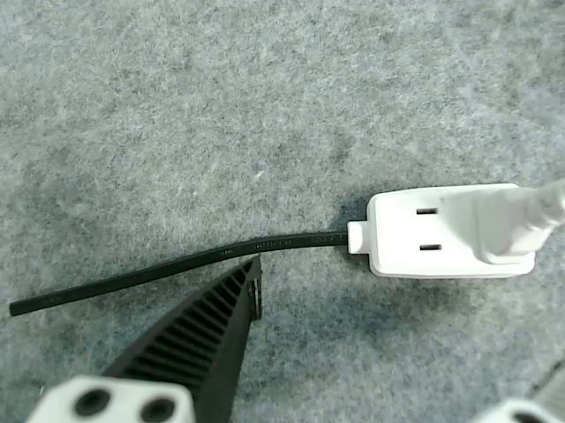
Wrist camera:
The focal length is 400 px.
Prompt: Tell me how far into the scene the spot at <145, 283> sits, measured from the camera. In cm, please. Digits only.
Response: 15.6

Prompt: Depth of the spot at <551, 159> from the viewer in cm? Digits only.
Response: 14.4

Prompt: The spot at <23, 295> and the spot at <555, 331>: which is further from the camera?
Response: spot at <23, 295>

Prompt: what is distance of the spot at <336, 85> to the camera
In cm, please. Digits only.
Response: 16.4

